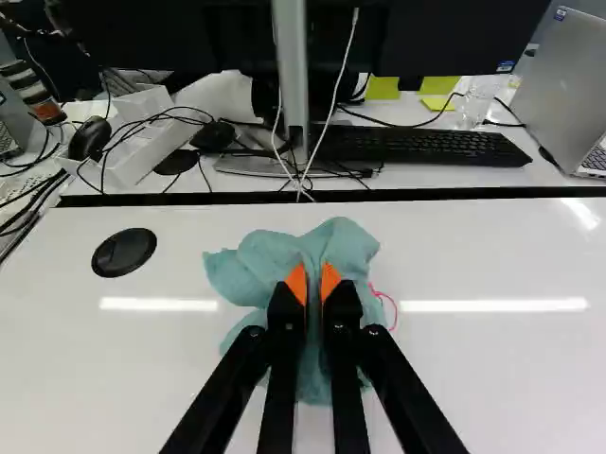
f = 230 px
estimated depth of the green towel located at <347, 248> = 0.202 m
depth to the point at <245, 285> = 0.199 m
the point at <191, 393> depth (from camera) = 0.231 m
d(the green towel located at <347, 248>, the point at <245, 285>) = 0.095 m
